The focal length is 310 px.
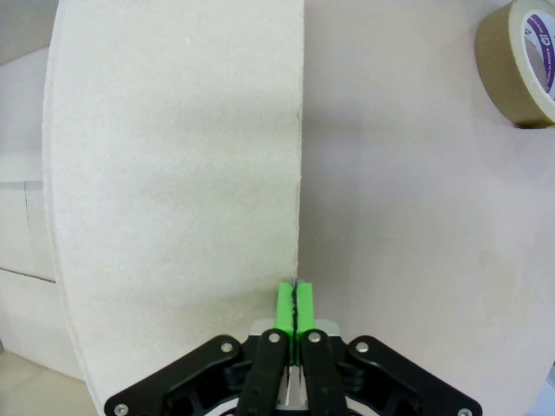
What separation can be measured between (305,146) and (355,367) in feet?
0.514

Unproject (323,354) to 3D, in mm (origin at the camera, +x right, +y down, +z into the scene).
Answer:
(15, 44, 91)

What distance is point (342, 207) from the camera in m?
0.220

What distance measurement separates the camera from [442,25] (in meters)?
0.189

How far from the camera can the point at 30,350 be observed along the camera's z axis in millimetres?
258

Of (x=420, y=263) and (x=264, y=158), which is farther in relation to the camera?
(x=420, y=263)

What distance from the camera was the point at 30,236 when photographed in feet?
0.749

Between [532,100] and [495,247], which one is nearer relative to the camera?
[532,100]

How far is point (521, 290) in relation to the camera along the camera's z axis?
0.229 m

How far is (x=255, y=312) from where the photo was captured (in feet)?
0.467

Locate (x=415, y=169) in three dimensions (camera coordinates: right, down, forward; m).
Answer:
(0.103, -0.034, 0.213)

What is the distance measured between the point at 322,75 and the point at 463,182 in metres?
0.136

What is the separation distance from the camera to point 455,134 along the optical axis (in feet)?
0.676

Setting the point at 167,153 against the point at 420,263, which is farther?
the point at 420,263

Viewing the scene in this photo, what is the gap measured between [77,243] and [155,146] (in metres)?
0.059

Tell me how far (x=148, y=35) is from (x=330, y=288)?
8.07 inches

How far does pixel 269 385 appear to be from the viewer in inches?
3.10
